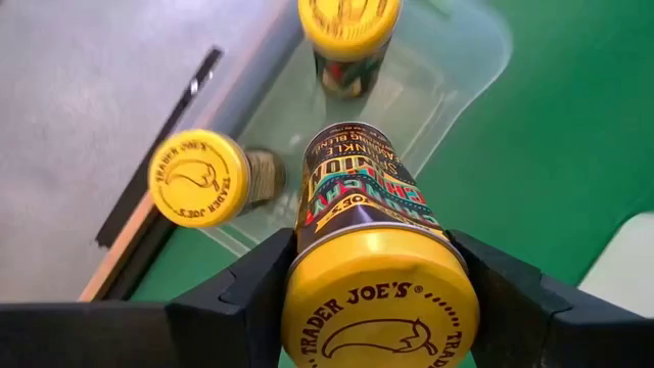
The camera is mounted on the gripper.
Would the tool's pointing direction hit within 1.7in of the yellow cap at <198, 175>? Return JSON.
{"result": false}
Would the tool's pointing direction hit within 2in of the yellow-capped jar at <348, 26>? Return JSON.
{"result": false}
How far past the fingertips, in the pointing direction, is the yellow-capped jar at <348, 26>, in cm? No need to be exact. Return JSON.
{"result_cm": 7}
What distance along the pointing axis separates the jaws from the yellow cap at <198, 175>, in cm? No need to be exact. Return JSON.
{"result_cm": 5}
